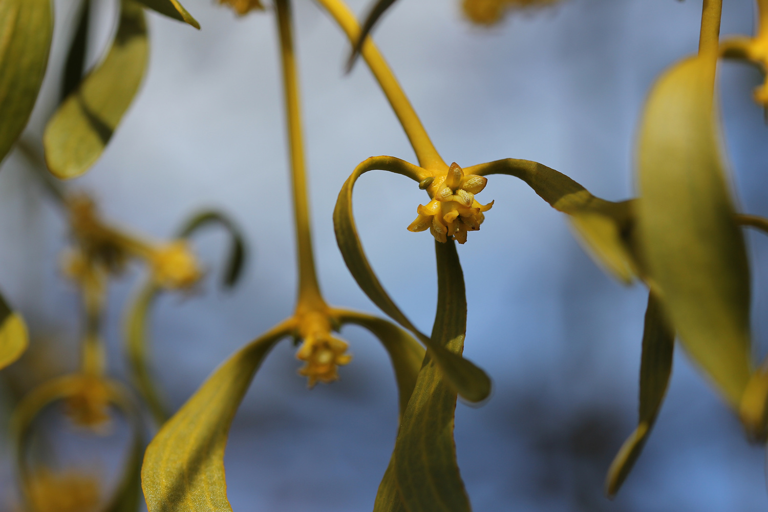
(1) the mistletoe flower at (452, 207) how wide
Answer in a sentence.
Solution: A grasp on the mistletoe flower at (452, 207) requires a jaw opening of about 9 millimetres.
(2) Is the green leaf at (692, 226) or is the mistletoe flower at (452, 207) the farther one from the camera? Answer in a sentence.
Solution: For the green leaf at (692, 226) versus the mistletoe flower at (452, 207), the deeper object is the mistletoe flower.
